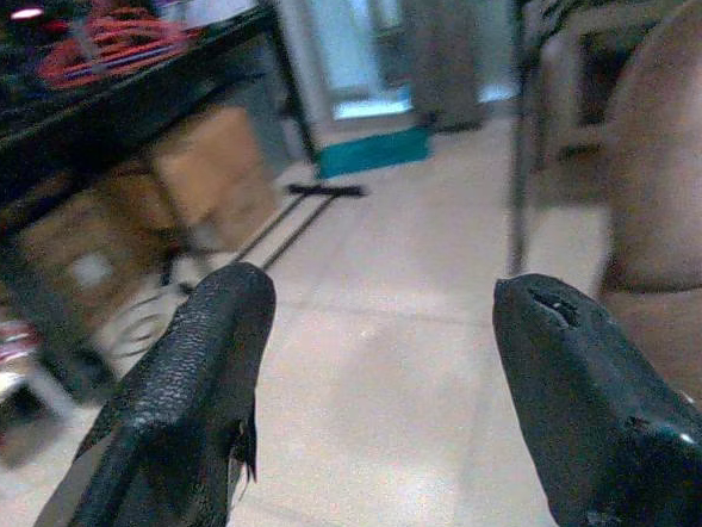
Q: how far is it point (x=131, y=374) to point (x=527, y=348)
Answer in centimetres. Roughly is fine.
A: Roughly 6 cm
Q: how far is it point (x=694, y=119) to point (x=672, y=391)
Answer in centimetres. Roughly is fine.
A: Roughly 67 cm
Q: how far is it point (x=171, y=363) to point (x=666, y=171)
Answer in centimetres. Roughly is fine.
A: Roughly 68 cm
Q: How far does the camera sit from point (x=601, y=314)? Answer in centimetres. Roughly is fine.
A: Roughly 8 cm
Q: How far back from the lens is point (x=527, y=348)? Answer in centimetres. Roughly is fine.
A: Roughly 9 cm
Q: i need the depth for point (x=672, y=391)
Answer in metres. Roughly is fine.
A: Roughly 0.06 m
